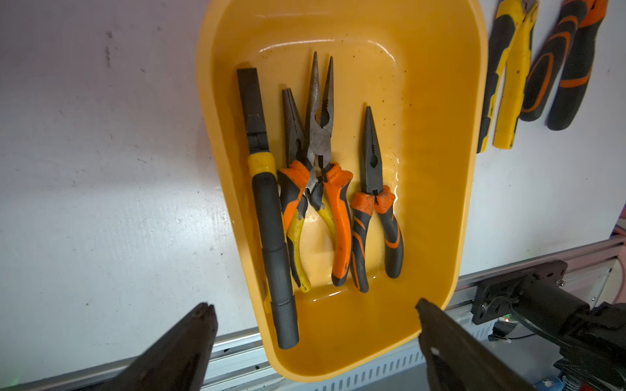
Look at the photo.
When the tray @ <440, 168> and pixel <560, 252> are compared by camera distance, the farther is pixel <560, 252>.
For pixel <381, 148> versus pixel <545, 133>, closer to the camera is pixel <381, 148>.
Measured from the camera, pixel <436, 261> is 19 cm away.
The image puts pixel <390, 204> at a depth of 20 cm.
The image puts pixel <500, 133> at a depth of 24 cm.
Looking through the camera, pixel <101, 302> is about 16 cm away.
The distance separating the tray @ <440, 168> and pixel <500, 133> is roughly 12 cm.
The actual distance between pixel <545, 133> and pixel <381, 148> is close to 23 cm.
